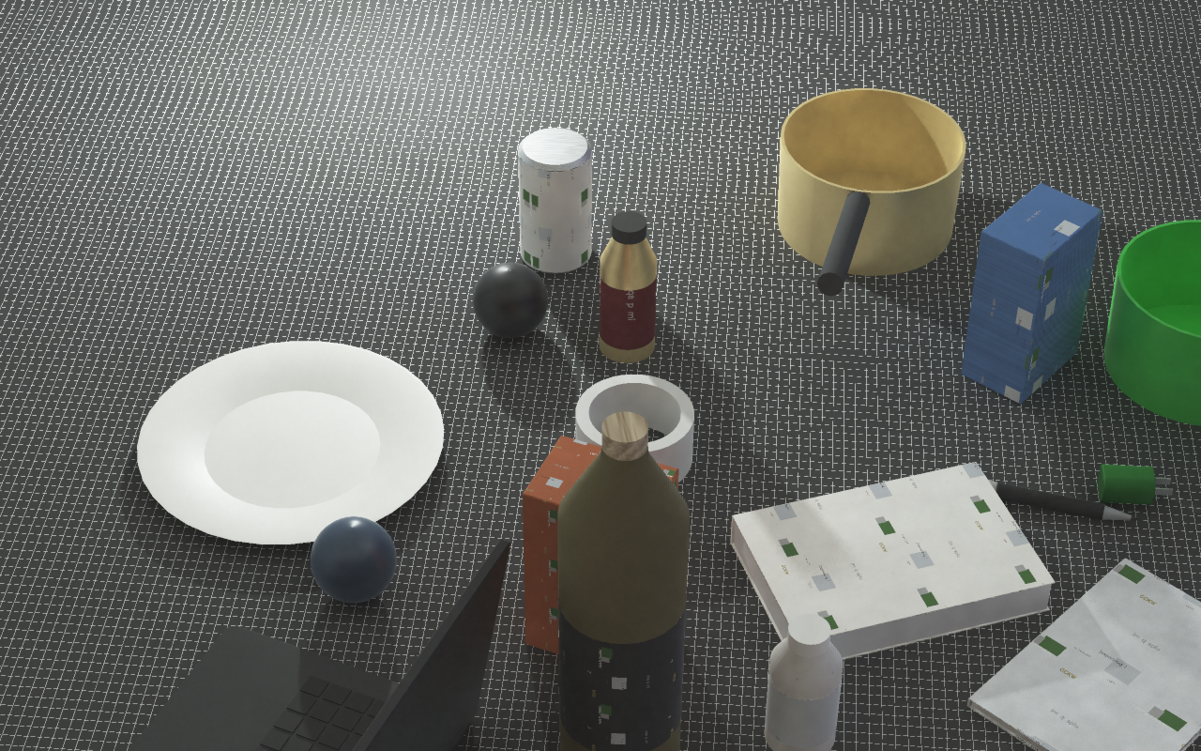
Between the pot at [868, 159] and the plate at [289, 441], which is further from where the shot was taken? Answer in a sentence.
The pot is further.
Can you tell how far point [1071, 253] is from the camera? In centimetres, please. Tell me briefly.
Somewhere near 191 centimetres.
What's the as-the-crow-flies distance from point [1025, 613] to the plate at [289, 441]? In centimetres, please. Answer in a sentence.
My estimate is 62 centimetres.
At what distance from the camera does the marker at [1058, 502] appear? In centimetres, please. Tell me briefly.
Looks like 186 centimetres.
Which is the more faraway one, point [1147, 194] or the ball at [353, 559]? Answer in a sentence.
The farther one is point [1147, 194].
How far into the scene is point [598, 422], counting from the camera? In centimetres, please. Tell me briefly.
192 centimetres.
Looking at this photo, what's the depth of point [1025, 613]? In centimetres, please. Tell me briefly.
Around 178 centimetres.
